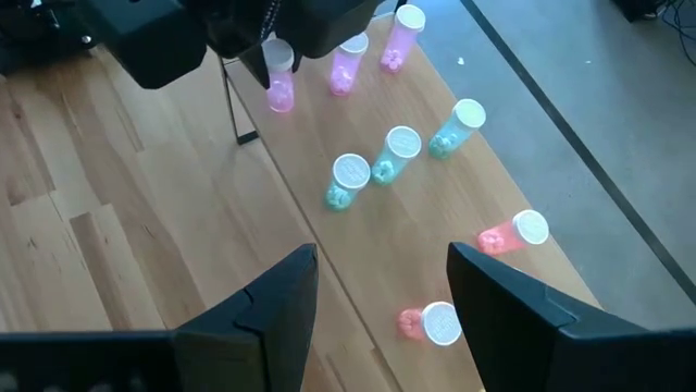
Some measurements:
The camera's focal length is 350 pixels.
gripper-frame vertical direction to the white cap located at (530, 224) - down
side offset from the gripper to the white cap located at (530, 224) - right by 4.7 inches
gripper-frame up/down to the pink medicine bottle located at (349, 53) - up by 2.5 inches
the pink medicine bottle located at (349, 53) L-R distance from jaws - left by 0.6 inches
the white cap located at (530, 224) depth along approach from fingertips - 5.5 inches
